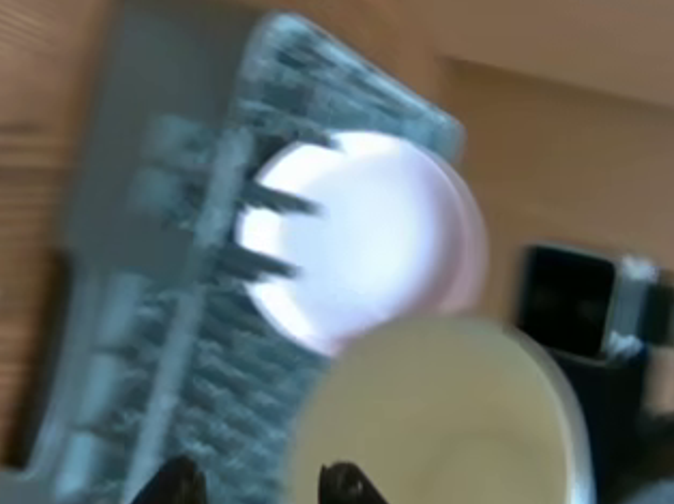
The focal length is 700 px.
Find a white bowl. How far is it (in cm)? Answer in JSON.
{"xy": [383, 252], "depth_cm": 56.1}
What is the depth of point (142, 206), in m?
0.40
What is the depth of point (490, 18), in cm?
73.7
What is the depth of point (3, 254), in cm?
39.7
